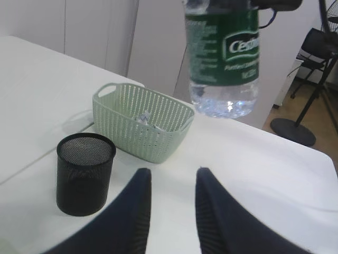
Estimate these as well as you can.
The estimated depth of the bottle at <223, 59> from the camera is 0.200 m.
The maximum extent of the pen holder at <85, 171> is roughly 0.131 m.
